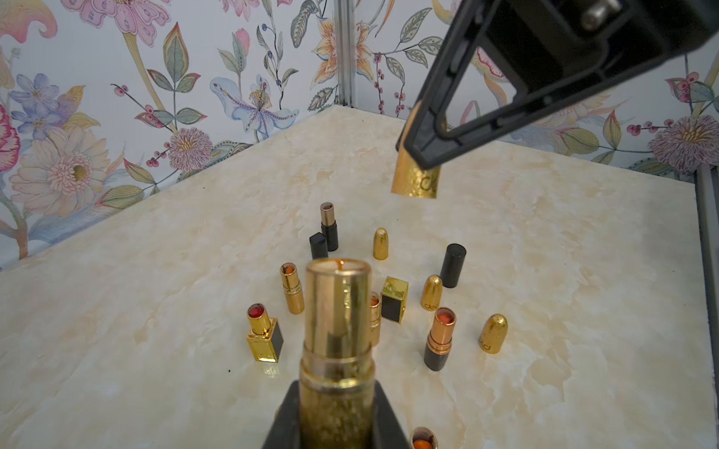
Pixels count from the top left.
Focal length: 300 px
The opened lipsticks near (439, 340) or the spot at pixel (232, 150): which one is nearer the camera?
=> That would be the opened lipsticks near (439, 340).
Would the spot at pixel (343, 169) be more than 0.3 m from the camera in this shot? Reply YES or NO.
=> YES
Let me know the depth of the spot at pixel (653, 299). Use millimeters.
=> Close to 339 mm.
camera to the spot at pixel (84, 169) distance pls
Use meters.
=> The depth is 0.442 m.
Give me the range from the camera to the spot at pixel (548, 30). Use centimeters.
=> Approximately 10.4 cm.
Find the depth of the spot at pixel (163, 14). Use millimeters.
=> 464 mm, roughly.
